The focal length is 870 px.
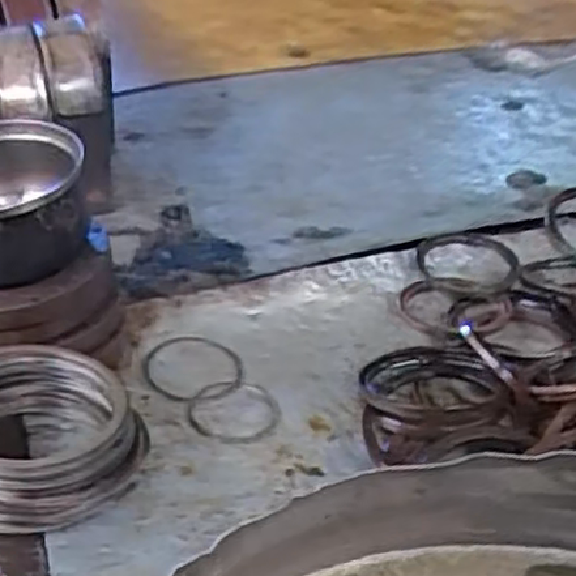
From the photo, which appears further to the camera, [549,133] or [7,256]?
[549,133]

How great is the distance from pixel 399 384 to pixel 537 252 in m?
0.435

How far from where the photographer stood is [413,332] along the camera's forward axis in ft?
4.043

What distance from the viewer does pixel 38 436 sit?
100.8 centimetres

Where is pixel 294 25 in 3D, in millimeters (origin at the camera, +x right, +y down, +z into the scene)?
(13, -784, 2729)

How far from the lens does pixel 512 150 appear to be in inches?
75.21

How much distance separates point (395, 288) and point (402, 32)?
1732mm

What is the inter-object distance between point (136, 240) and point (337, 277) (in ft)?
1.128

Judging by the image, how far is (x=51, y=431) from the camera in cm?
100.8

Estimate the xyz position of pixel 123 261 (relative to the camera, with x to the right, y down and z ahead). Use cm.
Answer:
(-26.6, -4.2, 139.8)

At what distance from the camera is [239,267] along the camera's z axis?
4.409 ft

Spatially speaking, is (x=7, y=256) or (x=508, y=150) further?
(x=508, y=150)

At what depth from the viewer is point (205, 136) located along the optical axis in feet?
6.036

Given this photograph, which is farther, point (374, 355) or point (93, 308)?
point (374, 355)

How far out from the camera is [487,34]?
2650 millimetres

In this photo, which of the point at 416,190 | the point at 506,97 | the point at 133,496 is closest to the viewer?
the point at 133,496

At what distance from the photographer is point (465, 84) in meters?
2.201

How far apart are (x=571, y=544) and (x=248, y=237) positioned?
38.16 inches

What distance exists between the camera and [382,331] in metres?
1.250

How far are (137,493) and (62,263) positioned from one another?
0.280m

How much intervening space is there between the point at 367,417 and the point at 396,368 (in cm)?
13.4

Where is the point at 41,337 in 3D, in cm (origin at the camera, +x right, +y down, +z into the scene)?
(-29.1, 5.8, 100.6)

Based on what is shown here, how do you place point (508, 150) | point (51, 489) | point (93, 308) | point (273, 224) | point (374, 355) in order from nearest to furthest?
point (51, 489), point (93, 308), point (374, 355), point (273, 224), point (508, 150)
